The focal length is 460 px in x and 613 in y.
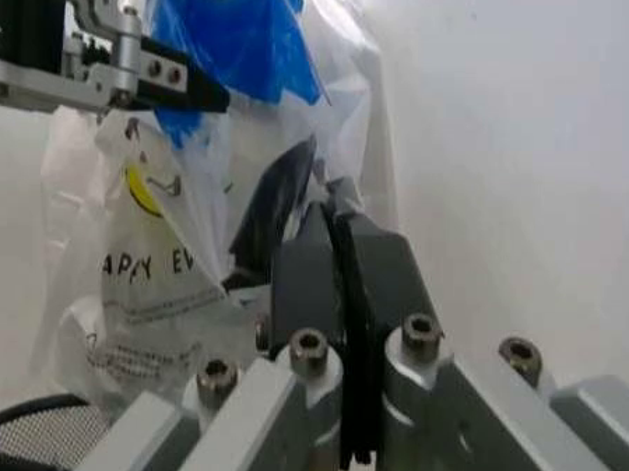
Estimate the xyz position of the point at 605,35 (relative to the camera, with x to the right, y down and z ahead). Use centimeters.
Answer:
(23.2, -12.0, 37.3)

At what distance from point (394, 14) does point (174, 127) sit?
0.24 meters

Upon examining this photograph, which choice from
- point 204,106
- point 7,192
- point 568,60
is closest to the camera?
point 204,106

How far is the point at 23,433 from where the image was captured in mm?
596

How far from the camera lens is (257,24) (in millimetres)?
244

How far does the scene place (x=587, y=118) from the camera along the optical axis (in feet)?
1.28

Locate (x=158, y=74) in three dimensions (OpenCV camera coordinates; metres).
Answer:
(-0.070, -0.054, 0.197)

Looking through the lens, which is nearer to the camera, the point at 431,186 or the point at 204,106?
the point at 204,106

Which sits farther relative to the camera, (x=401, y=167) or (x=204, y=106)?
(x=401, y=167)

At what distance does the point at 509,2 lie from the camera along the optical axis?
377 mm

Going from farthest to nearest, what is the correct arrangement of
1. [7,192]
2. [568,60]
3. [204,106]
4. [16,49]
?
1. [7,192]
2. [568,60]
3. [204,106]
4. [16,49]

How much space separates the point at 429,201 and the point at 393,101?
0.254 feet

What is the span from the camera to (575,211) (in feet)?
1.34

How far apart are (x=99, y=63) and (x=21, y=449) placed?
0.60 meters

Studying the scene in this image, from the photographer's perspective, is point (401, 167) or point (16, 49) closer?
point (16, 49)

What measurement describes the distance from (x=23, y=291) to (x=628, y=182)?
25.43 inches

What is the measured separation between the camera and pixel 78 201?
0.42 m

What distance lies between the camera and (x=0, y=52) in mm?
141

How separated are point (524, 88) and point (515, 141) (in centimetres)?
3.4

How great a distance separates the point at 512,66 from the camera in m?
0.39

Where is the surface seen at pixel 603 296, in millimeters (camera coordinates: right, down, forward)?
(258, 41, 423)

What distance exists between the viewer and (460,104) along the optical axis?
401mm
